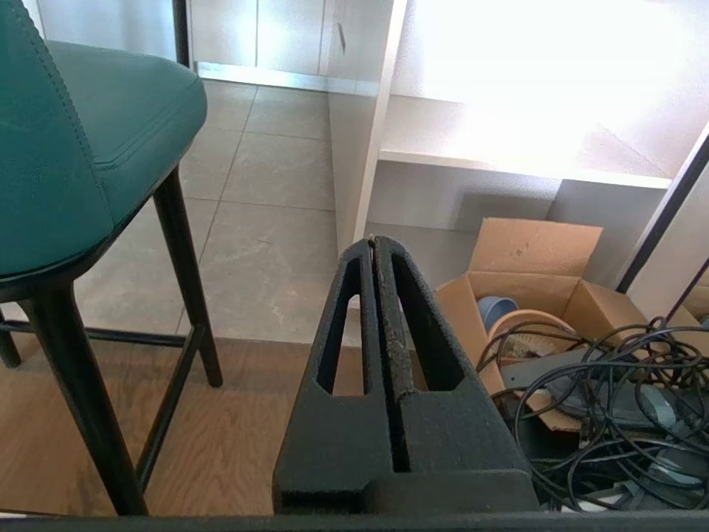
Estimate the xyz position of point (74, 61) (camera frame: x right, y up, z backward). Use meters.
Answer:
(-0.311, 0.227, -0.508)

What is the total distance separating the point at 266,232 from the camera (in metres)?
1.387

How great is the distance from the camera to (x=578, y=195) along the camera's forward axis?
1171mm

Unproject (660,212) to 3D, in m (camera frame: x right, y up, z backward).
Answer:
(0.576, 0.101, -0.906)

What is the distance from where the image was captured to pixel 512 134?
37.19 inches

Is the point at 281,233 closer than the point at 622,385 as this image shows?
No

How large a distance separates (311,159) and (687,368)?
142.4cm

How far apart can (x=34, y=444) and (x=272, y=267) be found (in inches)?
25.81

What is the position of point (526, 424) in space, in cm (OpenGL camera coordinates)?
(22.3, -20.5, -61.9)

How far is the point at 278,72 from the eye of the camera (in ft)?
8.087

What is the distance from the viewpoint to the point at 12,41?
245mm

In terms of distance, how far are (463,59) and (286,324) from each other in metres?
0.708

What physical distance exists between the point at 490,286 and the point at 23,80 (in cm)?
88.1

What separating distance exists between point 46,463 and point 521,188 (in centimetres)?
120.5

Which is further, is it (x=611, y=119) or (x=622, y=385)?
(x=611, y=119)

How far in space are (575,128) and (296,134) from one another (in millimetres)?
1249

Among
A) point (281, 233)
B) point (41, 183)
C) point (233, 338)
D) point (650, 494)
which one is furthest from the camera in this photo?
point (281, 233)

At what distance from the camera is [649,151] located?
0.931 metres

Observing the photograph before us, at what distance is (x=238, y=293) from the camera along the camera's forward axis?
1.157m

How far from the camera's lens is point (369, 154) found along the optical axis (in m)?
0.801

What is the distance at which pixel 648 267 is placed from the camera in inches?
37.62

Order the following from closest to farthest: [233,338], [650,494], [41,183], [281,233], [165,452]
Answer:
[41,183], [650,494], [165,452], [233,338], [281,233]

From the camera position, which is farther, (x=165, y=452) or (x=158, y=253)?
(x=158, y=253)
